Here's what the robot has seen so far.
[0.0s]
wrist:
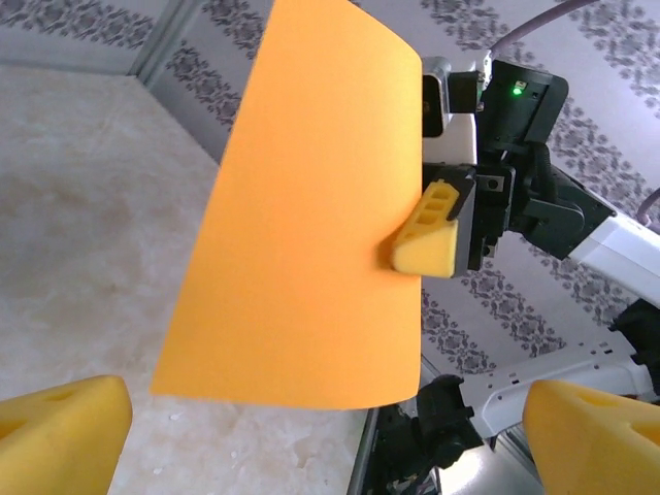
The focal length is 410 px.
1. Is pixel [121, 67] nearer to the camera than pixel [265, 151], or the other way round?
Pixel [265, 151]
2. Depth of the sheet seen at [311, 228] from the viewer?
Approximately 0.182 meters
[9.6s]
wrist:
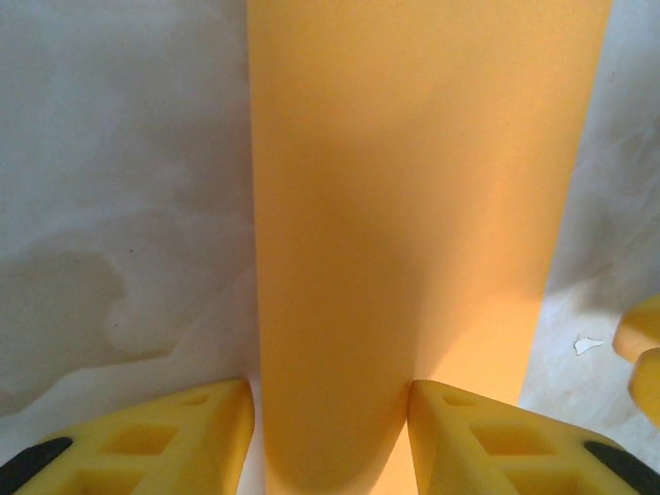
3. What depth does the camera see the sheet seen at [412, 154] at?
Approximately 0.085 meters
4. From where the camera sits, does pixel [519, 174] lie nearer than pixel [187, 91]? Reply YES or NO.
NO
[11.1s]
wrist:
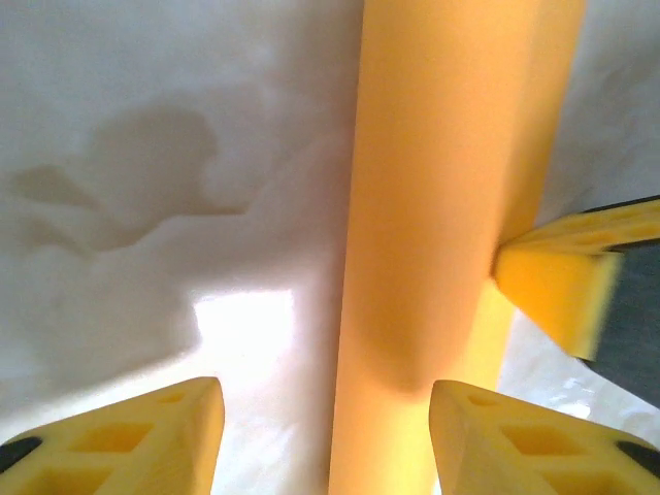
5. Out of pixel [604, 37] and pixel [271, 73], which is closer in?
Pixel [271, 73]
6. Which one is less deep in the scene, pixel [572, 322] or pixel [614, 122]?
Pixel [572, 322]
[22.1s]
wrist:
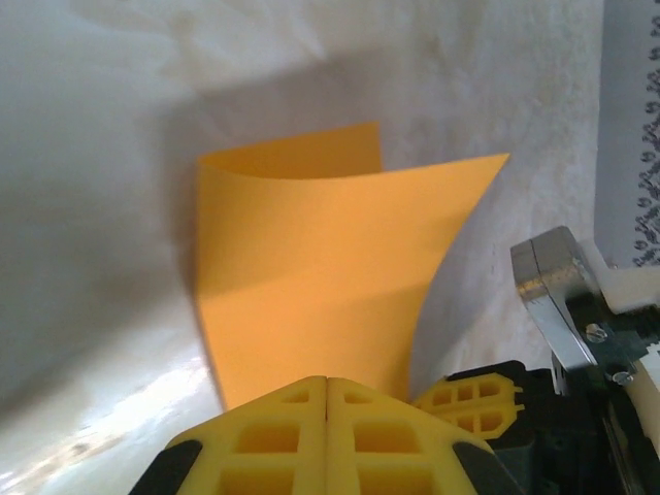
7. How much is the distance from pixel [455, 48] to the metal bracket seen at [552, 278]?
Approximately 0.140 meters
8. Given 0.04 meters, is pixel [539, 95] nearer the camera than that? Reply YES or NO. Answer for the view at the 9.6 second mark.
NO
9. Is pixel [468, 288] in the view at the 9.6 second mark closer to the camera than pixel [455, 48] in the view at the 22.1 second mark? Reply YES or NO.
YES
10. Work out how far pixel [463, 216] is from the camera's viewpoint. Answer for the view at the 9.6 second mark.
Approximately 0.097 meters
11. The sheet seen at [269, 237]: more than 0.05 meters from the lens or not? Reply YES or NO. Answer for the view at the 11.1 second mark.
YES
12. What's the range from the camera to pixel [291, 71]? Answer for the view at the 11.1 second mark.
Approximately 0.091 meters
